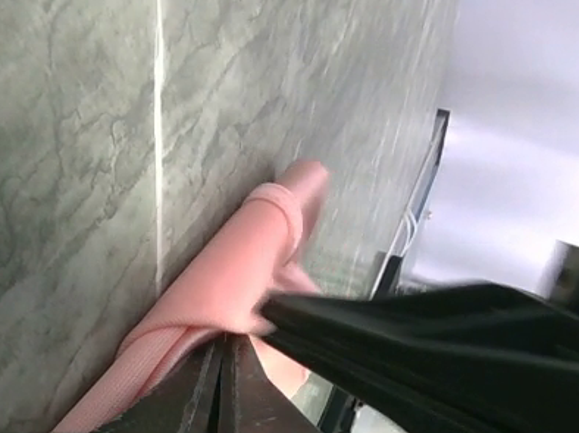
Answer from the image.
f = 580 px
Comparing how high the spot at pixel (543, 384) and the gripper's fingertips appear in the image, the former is lower.
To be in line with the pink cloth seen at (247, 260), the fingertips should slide 0.2 inches right.
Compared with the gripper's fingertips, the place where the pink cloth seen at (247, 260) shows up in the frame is higher.
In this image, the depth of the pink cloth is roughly 5.6 inches.
